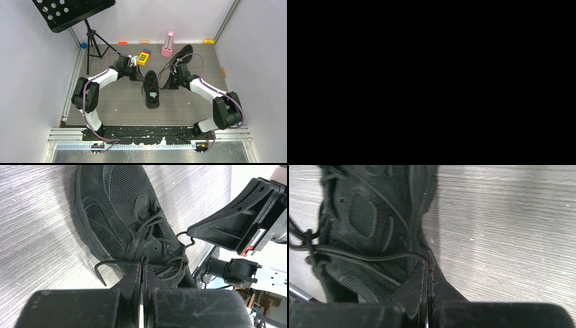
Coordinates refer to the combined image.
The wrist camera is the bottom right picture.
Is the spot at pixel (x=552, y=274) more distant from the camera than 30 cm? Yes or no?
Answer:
no
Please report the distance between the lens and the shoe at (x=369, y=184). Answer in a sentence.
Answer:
The distance between the lens and the shoe at (x=369, y=184) is 14.9 cm.
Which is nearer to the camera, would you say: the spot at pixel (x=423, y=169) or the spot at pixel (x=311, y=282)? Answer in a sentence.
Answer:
Between the spot at pixel (x=423, y=169) and the spot at pixel (x=311, y=282), the lens is nearest to the spot at pixel (x=423, y=169).
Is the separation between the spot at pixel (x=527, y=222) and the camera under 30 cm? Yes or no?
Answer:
yes
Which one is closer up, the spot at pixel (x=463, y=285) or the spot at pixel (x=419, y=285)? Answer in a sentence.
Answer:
Comparing the spot at pixel (x=463, y=285) with the spot at pixel (x=419, y=285), the nearer to the camera is the spot at pixel (x=419, y=285).
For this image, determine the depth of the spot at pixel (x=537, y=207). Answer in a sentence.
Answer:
Looking through the camera, the spot at pixel (x=537, y=207) is about 16.2 cm away.
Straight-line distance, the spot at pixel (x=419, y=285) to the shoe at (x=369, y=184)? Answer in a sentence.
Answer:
The distance from the spot at pixel (x=419, y=285) to the shoe at (x=369, y=184) is 8.8 cm.
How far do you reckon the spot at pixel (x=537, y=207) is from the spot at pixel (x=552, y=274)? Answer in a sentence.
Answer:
The spot at pixel (x=537, y=207) and the spot at pixel (x=552, y=274) sit about 5.6 cm from each other.
